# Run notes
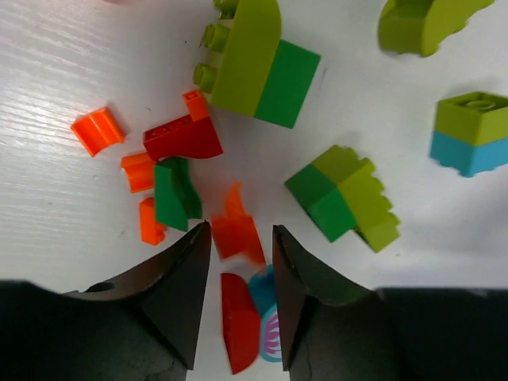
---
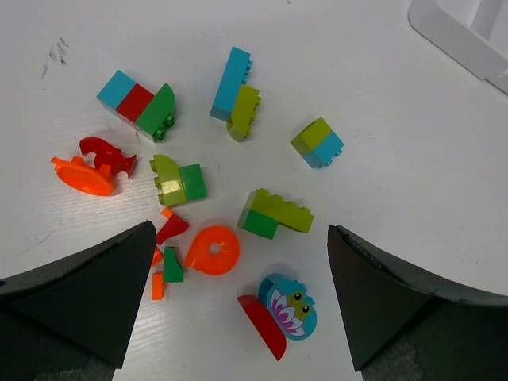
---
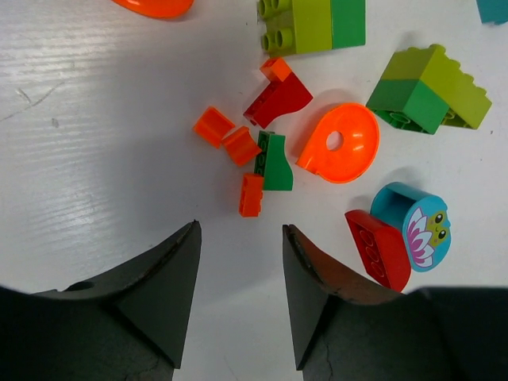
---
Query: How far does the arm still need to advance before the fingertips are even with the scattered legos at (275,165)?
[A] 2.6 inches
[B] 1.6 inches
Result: [B]
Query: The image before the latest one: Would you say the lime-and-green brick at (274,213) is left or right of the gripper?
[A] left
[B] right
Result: [B]
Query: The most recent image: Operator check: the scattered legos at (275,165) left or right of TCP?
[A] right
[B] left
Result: [A]
